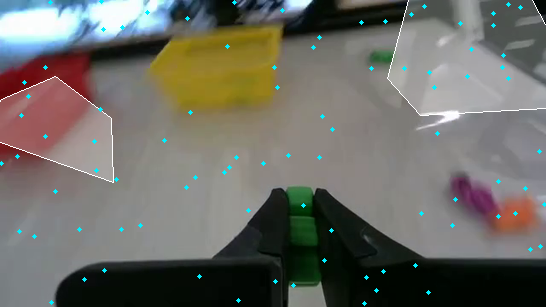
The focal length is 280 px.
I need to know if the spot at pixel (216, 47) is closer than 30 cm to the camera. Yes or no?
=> no
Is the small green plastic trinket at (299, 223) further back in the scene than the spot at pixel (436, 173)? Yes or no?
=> no
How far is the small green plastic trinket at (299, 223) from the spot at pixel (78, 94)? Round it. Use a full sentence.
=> The vector from the small green plastic trinket at (299, 223) to the spot at pixel (78, 94) has a length of 38 cm.
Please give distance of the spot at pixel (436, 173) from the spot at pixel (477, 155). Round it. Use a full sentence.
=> Taking depth into account, the spot at pixel (436, 173) and the spot at pixel (477, 155) are 5 cm apart.
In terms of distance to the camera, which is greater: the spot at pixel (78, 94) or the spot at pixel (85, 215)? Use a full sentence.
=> Between the spot at pixel (78, 94) and the spot at pixel (85, 215), the object deeper in the scene is the spot at pixel (78, 94).
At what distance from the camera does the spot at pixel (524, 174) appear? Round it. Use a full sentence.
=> Relative to the camera, the spot at pixel (524, 174) sits at a depth of 22 cm.
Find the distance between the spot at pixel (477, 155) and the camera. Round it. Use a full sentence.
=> The spot at pixel (477, 155) has a depth from the camera of 24 cm.
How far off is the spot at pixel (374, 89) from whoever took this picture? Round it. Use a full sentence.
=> Along the camera's viewing axis, the spot at pixel (374, 89) is 34 cm out.
